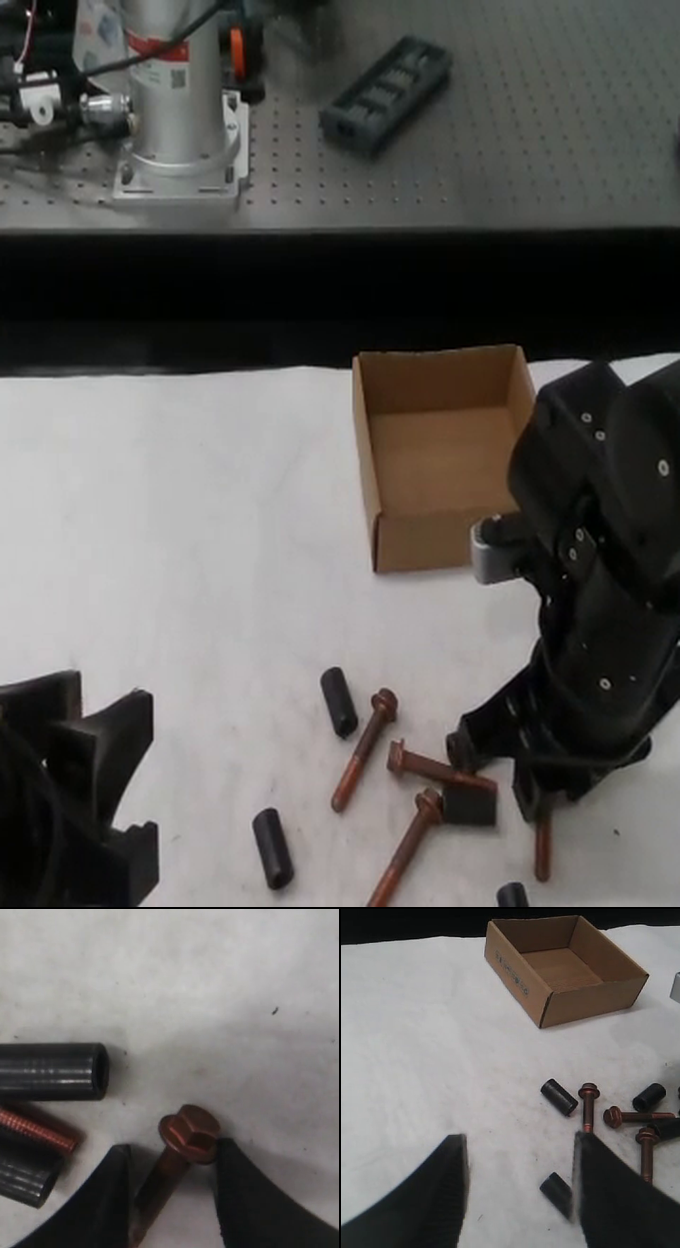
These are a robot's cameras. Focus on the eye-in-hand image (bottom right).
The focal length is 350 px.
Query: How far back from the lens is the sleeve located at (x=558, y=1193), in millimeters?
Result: ~261 millimeters
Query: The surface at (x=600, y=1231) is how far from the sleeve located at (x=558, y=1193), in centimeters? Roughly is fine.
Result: ~18 centimeters
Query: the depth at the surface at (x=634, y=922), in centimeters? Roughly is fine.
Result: ~64 centimeters
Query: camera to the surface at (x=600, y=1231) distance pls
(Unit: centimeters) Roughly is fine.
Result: ~9 centimeters
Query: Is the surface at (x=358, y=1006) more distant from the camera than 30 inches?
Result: no
